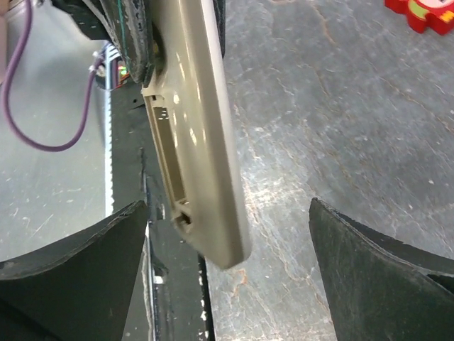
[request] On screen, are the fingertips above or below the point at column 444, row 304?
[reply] Above.
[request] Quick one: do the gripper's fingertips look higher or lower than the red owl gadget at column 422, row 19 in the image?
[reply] Lower.
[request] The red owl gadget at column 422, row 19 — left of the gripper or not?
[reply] No.
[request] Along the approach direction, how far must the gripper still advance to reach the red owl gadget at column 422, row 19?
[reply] Approx. 0.194 m.
